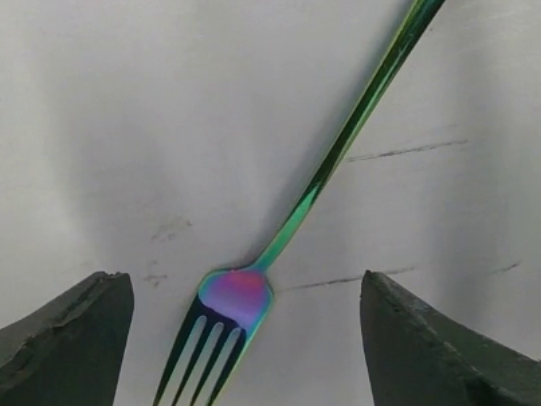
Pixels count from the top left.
A string stretched from the fork @ 342,137 to point 71,270 would measure 9.3 centimeters.
The distance between the lens and the fork @ 342,137 is 15.3 centimeters.
From the viewpoint of this photo, point 71,270 is 17.9 centimeters away.
The distance from point 298,301 to point 446,34 is 9.1 centimeters.
Point 418,358 is at a depth of 9.9 centimeters.
In this photo, of point 351,26 and point 450,282, the more distant one is point 450,282.
Point 446,34 appears at a camera distance of 13.9 centimeters.
Between point 320,167 and point 298,301, the more distant from the lens is point 298,301.
